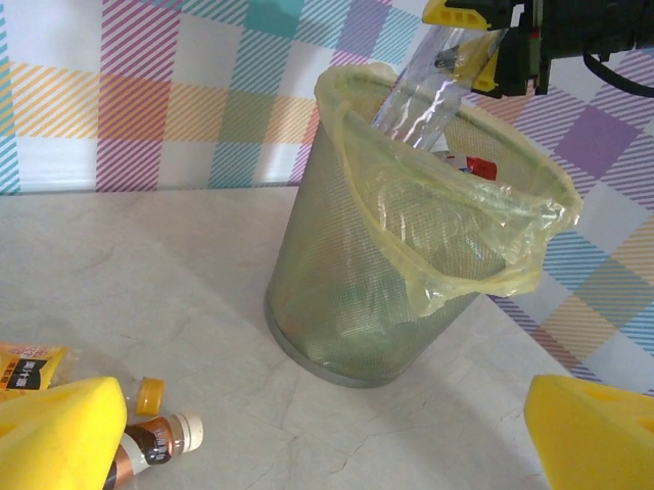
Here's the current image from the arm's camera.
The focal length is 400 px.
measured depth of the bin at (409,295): 13.0 in
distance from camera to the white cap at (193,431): 13.1 in
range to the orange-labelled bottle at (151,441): 12.1 in
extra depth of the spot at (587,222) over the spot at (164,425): 13.5 in
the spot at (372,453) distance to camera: 16.1 in
